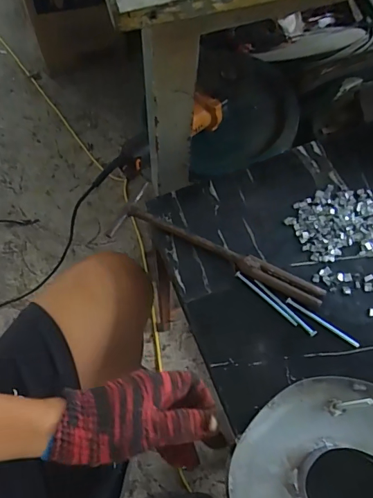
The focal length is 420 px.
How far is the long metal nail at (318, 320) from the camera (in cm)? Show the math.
Endpoints: (286, 300), (360, 347)
Actual size ≈ 8.4 cm
Size in the image = √((360 - 286)² + (347 - 300)²) = 88 px
Depth = focal length × actual size / size in the image = 420 × 8.4 / 88 = 40.1 cm
